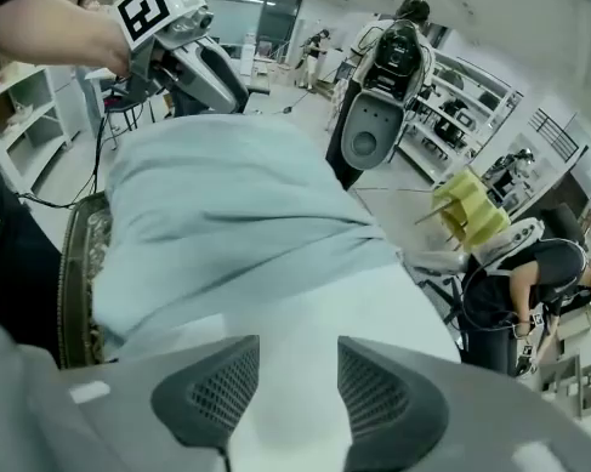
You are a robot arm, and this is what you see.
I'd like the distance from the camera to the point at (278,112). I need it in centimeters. About 251.5 cm
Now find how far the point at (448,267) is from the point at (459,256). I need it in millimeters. About 91 mm
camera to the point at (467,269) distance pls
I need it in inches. About 30.0 in
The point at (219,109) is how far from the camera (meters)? About 0.194 m
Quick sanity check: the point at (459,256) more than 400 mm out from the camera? Yes
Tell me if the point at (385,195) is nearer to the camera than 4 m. Yes
